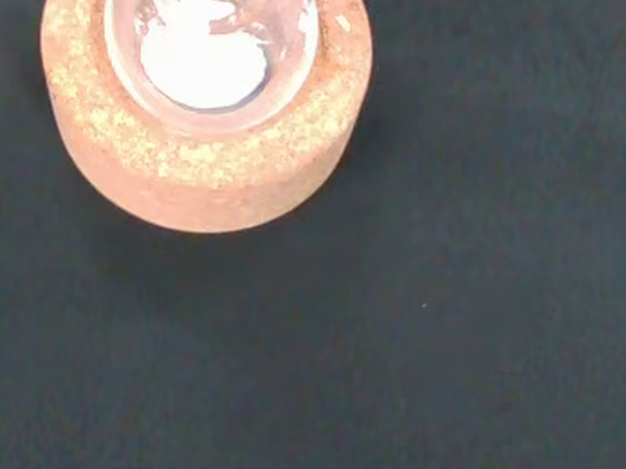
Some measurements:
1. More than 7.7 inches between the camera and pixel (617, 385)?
Yes.
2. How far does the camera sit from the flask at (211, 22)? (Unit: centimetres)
Approx. 24.5 centimetres.
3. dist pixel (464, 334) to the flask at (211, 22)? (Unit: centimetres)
Approx. 10.0 centimetres.
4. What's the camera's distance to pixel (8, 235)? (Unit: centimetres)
Approx. 27.1 centimetres.
